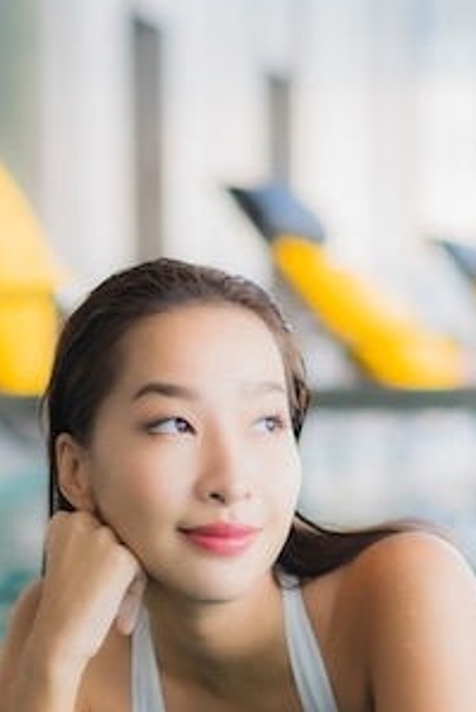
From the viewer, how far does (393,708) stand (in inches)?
70.8

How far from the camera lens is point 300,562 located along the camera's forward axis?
76.5 inches

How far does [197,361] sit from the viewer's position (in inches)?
69.6

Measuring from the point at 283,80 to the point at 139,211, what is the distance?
6.90 feet

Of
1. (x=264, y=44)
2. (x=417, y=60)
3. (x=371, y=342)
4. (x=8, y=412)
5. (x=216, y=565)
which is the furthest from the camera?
(x=417, y=60)

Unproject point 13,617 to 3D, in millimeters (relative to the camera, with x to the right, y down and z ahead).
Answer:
(-228, 266, 2084)

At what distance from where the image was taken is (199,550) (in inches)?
68.2

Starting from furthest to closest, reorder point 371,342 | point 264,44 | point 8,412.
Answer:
point 264,44
point 371,342
point 8,412

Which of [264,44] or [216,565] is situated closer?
[216,565]

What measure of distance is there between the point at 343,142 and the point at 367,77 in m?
0.67

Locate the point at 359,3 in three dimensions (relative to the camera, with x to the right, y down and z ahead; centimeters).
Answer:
(81, -235, 1367)

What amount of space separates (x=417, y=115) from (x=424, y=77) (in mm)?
352

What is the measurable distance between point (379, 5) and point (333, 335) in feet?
25.1

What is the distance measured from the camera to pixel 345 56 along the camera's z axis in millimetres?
13310

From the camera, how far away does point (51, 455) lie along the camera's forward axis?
1.93 metres

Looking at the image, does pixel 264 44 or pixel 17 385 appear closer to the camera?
pixel 17 385

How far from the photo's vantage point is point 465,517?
5492mm

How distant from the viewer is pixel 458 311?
14.9 metres

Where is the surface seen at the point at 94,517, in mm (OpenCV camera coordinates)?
(-127, 143, 1825)

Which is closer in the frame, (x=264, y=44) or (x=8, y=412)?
(x=8, y=412)

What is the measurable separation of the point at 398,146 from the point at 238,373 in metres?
12.7

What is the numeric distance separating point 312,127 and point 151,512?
11103 mm

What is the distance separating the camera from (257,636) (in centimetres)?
190
